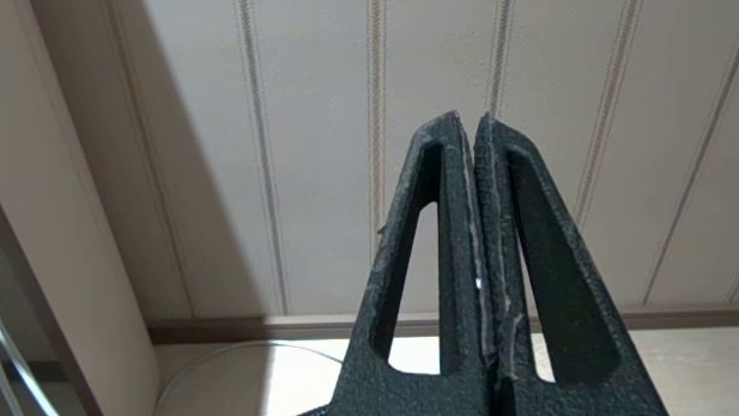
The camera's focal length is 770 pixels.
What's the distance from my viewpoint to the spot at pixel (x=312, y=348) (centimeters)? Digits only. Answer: 121.6
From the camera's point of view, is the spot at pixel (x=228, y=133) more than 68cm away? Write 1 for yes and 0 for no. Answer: 1
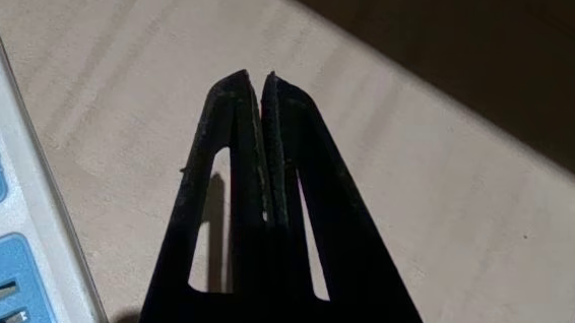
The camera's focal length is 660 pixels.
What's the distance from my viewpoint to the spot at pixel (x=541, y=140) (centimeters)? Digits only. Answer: 20.5
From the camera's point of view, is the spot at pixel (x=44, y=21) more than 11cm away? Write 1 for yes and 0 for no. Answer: 1
